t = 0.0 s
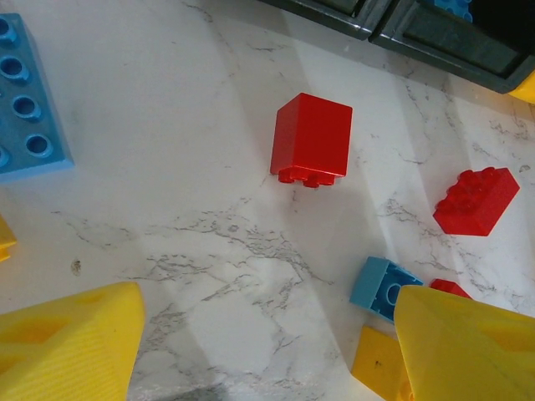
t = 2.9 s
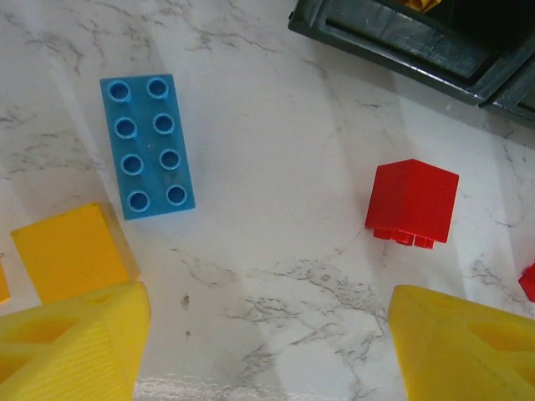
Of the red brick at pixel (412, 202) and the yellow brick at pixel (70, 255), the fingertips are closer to the yellow brick.
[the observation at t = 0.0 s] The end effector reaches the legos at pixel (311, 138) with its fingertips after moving 2 centimeters right, 2 centimeters up and 9 centimeters forward.
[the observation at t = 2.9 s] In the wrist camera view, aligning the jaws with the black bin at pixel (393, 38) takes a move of 6 centimeters right and 6 centimeters up.
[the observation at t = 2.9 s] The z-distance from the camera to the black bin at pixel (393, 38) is 16 centimeters.
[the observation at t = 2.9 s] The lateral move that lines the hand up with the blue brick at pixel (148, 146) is 5 centimeters left.
